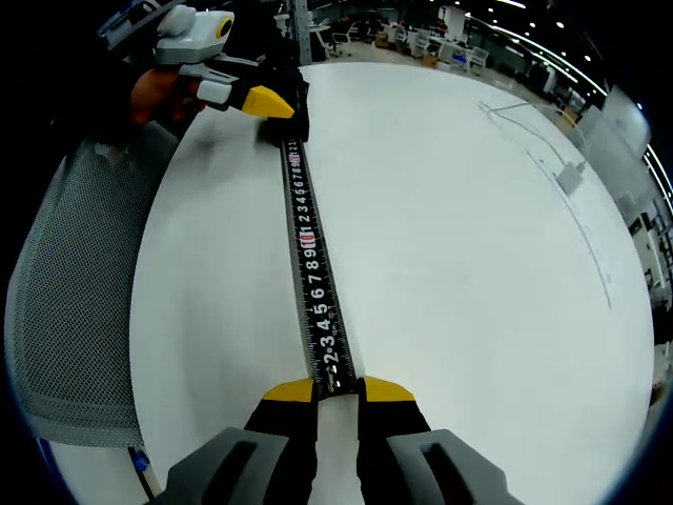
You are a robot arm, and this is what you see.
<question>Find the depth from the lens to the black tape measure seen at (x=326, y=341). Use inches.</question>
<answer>Estimated at 4.5 in.</answer>
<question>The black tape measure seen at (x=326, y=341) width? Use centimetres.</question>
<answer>Looks like 2.3 cm.</answer>
